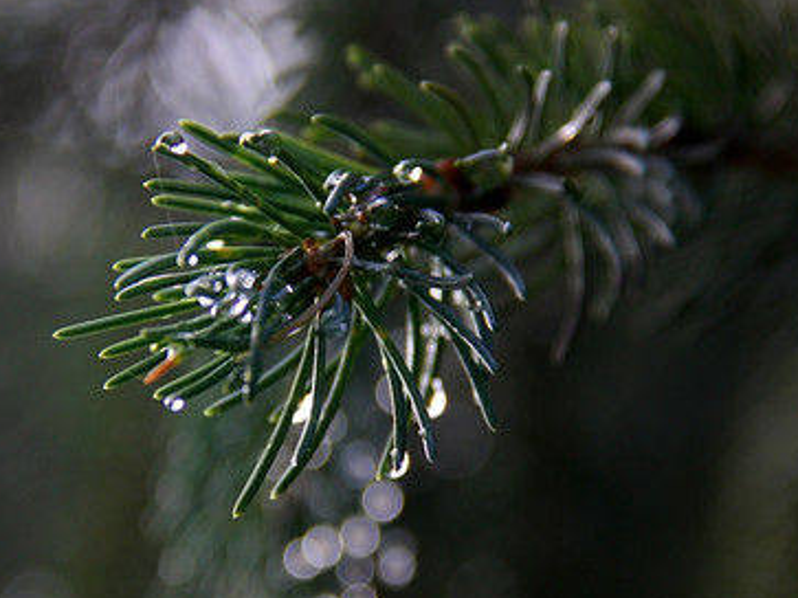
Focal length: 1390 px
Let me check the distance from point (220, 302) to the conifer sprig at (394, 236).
18 mm
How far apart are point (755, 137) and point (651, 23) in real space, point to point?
18 mm
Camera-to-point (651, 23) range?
164 mm
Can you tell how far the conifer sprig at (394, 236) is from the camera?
117 mm
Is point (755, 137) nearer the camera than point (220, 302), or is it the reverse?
Point (220, 302)
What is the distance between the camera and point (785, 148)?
164 mm
